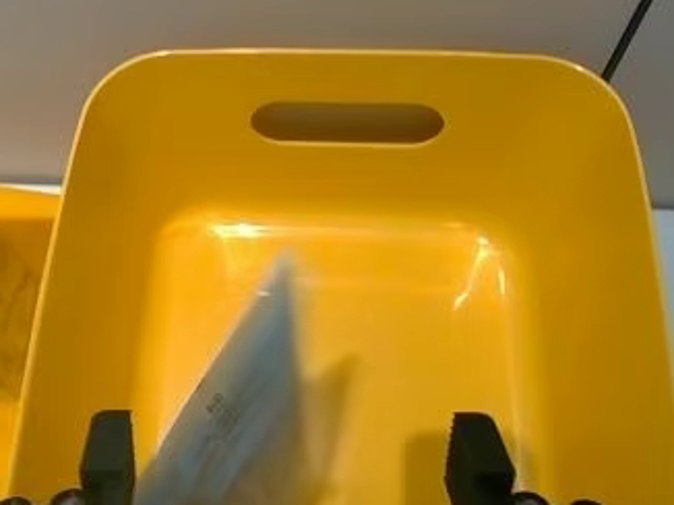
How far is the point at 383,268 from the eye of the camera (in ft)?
1.324

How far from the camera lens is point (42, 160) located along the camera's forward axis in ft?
1.317

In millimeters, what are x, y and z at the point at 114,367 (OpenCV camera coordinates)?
(-96, 50, 342)

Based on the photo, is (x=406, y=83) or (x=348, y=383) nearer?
(x=406, y=83)

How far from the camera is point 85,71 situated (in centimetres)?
33.5

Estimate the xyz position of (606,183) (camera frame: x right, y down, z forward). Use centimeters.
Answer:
(9.8, -2.5, 31.3)

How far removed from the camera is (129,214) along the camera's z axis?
14.19 inches

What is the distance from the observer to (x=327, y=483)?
1.180ft

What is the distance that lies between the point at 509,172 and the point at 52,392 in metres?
0.216

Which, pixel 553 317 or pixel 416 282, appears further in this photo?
pixel 416 282

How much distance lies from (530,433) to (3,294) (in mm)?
239

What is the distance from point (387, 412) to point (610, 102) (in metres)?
0.162

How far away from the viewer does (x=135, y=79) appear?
31.2 cm

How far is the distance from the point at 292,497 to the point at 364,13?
20.5 centimetres

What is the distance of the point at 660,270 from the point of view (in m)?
0.276

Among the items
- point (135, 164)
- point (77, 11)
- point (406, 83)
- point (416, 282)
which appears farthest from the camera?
point (416, 282)

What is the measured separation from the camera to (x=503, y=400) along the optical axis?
378 mm

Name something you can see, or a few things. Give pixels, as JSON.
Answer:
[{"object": "tube", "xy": [242, 412]}]
